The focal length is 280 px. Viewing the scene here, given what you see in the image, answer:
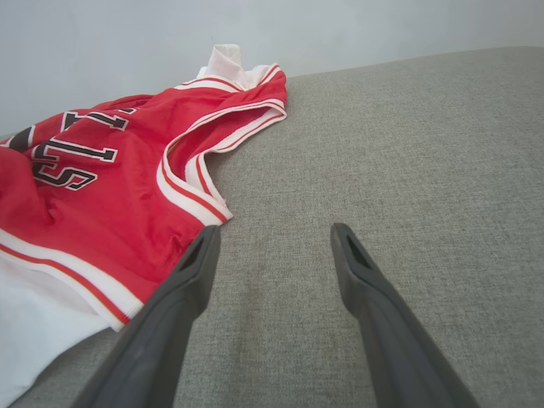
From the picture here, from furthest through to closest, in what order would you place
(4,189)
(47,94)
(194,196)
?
(47,94), (4,189), (194,196)

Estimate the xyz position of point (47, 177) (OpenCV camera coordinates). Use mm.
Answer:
(-178, -21, 226)

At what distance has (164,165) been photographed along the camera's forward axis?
7.90 inches

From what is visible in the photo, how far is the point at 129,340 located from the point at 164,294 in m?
0.015

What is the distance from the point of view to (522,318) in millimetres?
105

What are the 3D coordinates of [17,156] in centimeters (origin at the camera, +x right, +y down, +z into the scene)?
(-19.4, -3.6, 21.7)

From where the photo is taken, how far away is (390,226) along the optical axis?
0.148m

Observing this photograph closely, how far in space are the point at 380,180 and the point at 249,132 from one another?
118mm

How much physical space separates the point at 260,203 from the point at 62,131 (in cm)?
17.6

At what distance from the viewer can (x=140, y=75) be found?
550 millimetres

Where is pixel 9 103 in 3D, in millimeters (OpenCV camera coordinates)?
(-565, -216, 619)

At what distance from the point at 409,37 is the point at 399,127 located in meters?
0.346

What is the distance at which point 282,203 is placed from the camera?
176 mm

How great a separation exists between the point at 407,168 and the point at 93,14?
23.04 inches

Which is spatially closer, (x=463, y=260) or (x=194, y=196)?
(x=463, y=260)

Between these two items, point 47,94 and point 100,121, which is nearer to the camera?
point 100,121

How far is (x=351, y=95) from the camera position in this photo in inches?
10.54

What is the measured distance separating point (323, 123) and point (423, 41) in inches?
14.09

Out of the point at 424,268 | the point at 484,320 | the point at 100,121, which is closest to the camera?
the point at 484,320

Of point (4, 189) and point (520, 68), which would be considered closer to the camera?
point (4, 189)

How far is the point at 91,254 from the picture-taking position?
0.520 feet

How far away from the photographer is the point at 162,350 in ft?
0.208

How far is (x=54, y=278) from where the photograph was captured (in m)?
0.153
